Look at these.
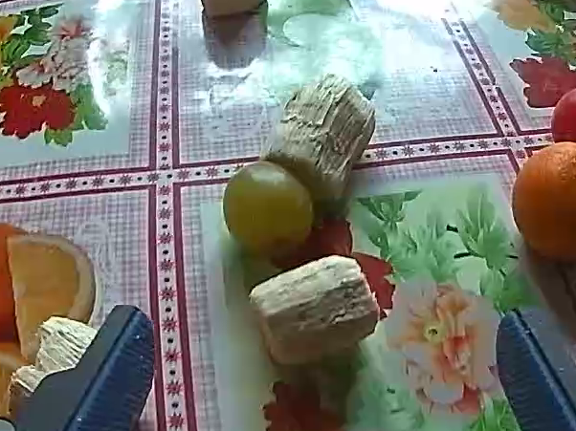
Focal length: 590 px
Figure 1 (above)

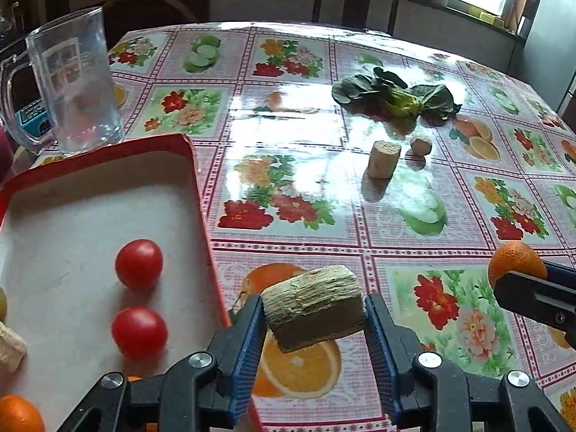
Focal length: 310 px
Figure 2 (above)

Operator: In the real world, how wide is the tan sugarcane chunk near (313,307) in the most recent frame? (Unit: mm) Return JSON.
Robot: {"result_mm": 36}
